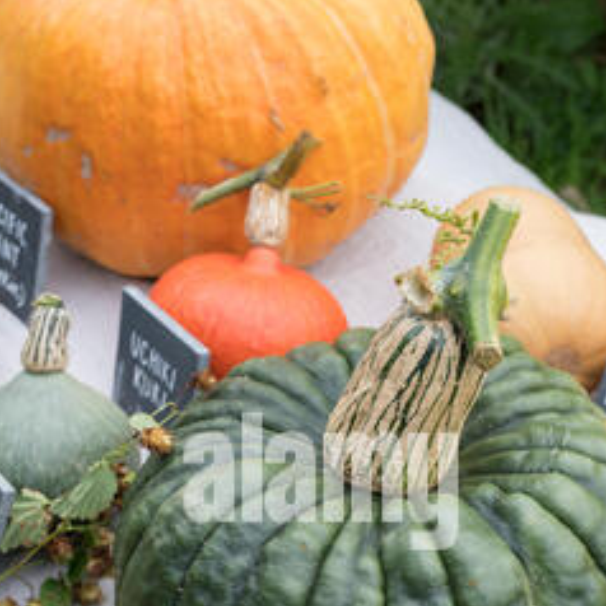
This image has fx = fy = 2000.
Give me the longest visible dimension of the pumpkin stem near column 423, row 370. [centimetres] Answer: 15.9 cm
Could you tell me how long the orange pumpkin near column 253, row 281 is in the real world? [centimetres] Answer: 16.5 cm
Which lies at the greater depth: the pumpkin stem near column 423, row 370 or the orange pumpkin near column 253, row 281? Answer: The orange pumpkin
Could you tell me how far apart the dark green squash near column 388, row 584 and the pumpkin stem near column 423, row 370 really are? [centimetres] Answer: 11.0 cm
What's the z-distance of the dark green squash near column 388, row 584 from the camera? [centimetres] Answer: 101.1 cm
